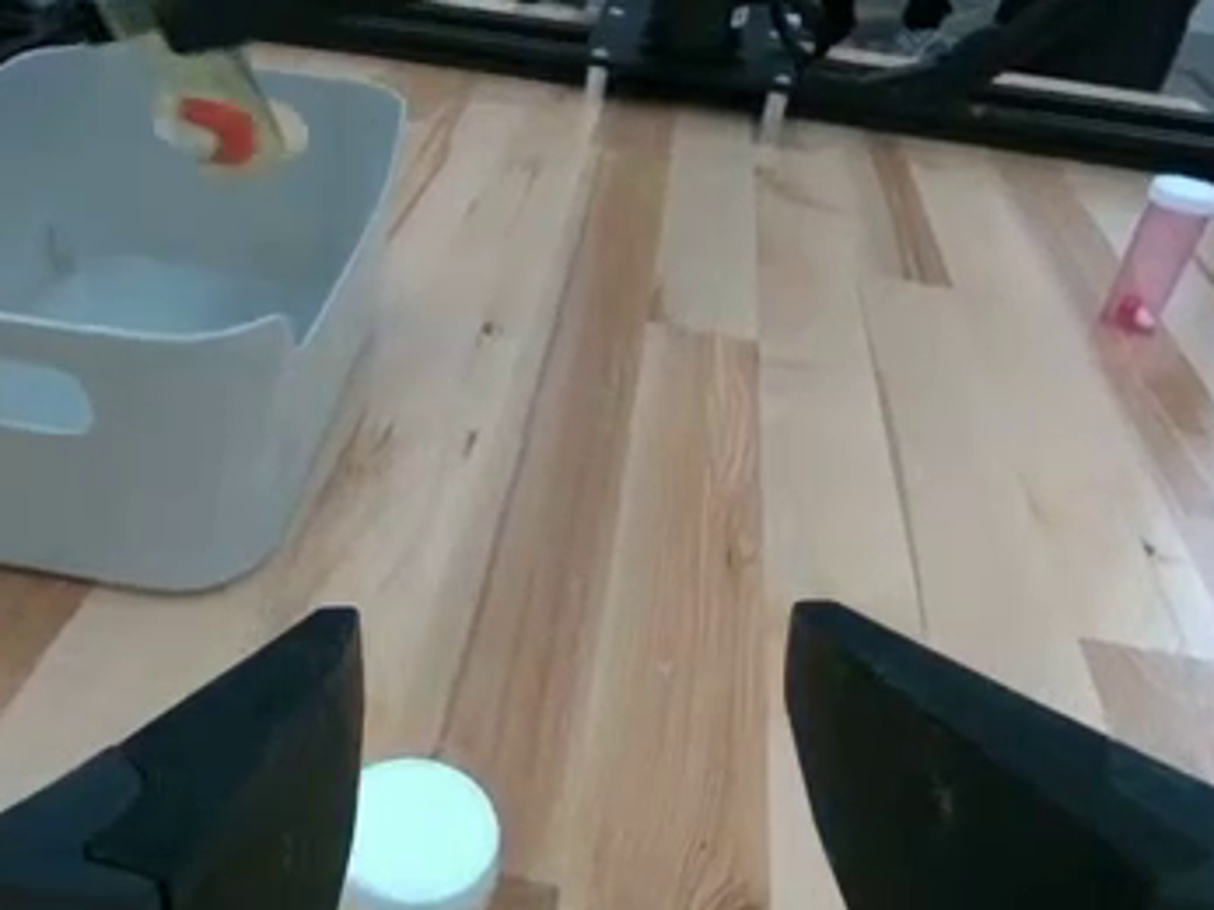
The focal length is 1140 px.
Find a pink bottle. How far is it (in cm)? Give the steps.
Location: (1180, 201)
Opposite edges: (1122, 325), (1196, 178)
Span in pixels = sqrt((1196 - 1122)**2 + (325 - 178)**2) = 165 px
True span ~ 6.6 cm
Distance = focal length * true span / span in pixels = 1140 * 6.6 / 165 = 45.6 cm
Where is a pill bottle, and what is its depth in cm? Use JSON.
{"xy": [425, 831], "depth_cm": 18.2}
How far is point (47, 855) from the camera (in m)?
0.061
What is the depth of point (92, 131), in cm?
42.5
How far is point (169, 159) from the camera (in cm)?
43.0
